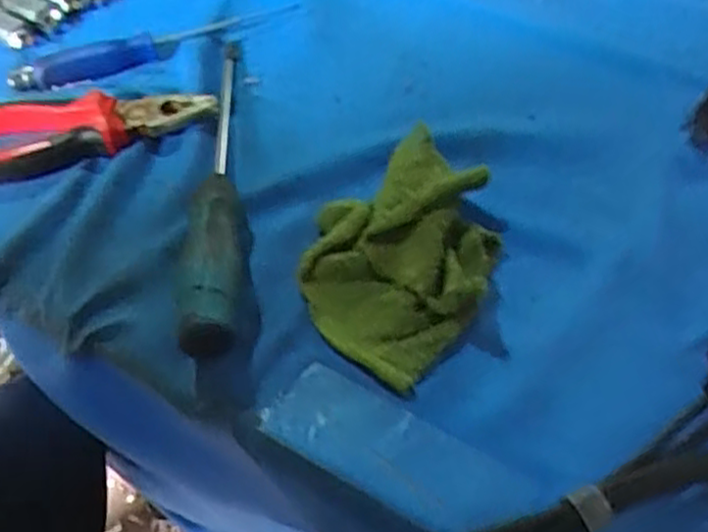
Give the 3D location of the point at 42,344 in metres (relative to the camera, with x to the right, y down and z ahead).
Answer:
(-0.154, 0.039, 0.363)

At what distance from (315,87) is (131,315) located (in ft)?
0.67

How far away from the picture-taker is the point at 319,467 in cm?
30.5

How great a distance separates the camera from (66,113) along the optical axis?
1.433 feet

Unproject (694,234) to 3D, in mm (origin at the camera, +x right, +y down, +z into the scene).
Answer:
(177, -17, 380)

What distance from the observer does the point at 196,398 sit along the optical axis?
1.072 feet

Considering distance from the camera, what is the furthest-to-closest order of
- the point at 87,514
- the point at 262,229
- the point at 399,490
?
the point at 87,514, the point at 262,229, the point at 399,490

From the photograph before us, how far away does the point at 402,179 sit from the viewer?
39.0cm

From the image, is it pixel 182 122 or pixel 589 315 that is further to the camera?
pixel 182 122

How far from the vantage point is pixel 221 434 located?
338 millimetres

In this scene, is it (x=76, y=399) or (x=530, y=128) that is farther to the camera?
(x=530, y=128)

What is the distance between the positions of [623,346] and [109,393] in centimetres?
25.6

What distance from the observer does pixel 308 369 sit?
334 millimetres

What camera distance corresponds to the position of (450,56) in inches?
19.76

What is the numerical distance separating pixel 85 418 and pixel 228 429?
0.428 feet

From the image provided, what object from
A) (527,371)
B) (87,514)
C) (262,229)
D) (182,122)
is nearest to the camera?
(527,371)

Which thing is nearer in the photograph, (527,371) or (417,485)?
(417,485)

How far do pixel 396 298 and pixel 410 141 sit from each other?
0.10 metres

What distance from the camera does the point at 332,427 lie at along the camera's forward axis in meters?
0.32

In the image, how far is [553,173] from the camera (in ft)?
1.37

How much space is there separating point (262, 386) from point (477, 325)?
10.4 centimetres

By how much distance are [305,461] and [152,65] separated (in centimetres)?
29.6

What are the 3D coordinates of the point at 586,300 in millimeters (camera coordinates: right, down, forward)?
(113, 17, 356)
